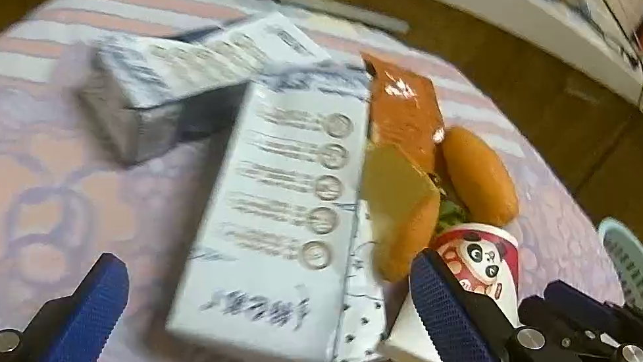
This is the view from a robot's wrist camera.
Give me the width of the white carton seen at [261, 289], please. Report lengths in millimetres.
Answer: roughly 54 millimeters
